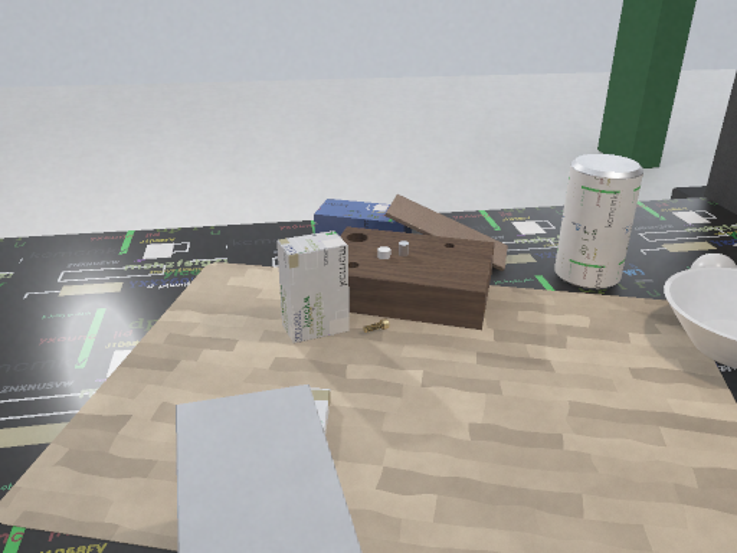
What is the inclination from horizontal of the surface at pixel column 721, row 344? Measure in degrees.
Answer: 54
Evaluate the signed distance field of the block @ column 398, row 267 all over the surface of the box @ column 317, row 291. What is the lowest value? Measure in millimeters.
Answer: 6
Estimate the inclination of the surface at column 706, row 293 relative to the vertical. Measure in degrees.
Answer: 37
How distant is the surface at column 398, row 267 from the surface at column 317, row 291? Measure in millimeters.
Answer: 94
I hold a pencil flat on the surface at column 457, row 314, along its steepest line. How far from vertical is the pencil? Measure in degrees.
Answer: 0
